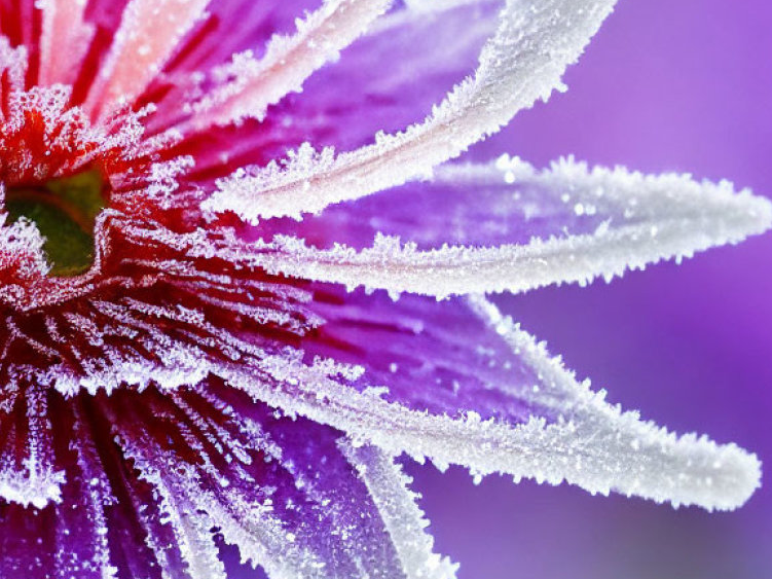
Prompt: Find the true width of the flower petal at [526, 228]. In cm, please. Tell me briefly.
Response: roughly 0.6 cm

Prompt: how long the flower petal at [526, 228] in real life
In cm, please. Tell me briefly.
Response: About 2.4 cm, I think.

Prompt: please estimate depth for the flower petal at [526, 228]
In cm, please. Tell me briefly.
Response: The flower petal at [526, 228] sits about 9.1 cm away.

